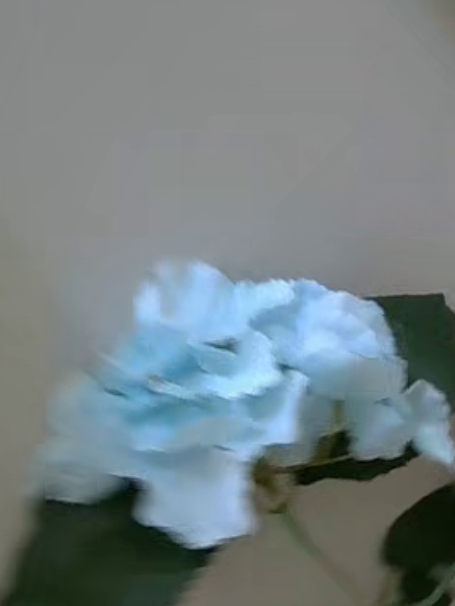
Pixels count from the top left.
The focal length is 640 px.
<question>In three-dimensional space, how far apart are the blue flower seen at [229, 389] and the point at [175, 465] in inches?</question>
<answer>1.2</answer>
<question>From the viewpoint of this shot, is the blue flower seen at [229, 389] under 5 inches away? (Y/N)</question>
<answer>N</answer>
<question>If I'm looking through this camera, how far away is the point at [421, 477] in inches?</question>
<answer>13.8</answer>
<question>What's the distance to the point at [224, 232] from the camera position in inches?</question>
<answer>11.0</answer>
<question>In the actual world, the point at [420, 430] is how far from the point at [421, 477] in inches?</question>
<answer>5.3</answer>
